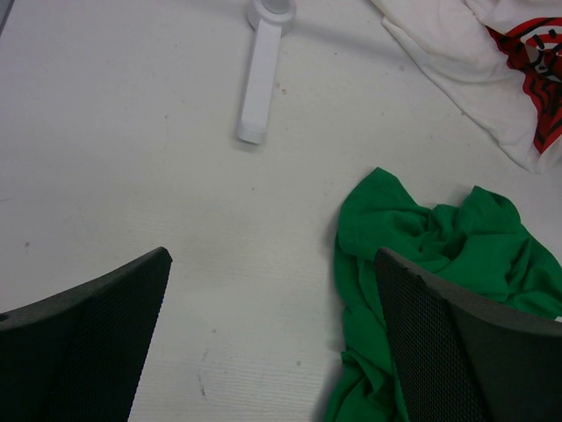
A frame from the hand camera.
* **pixel [175, 212] camera depth:** 36 centimetres.
* **pixel [273, 403] observed depth:** 34 centimetres.
* **pixel [68, 262] range from camera:** 32 centimetres.
